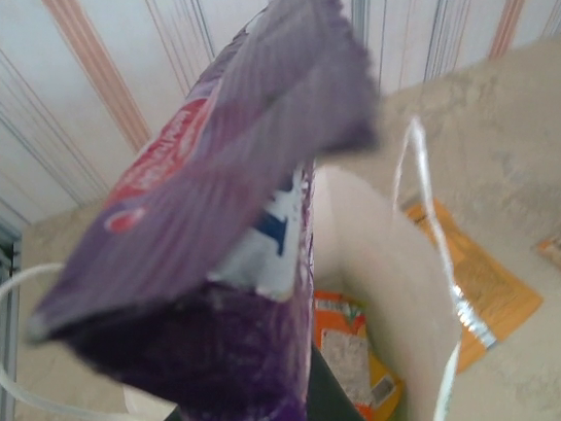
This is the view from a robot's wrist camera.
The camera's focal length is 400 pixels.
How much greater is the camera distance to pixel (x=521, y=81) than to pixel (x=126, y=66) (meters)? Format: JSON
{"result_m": 0.177}
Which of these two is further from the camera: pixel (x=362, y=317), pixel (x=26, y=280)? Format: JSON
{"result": "pixel (x=26, y=280)"}
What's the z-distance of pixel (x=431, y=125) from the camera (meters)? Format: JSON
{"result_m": 0.642}
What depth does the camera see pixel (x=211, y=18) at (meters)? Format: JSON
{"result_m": 0.483}
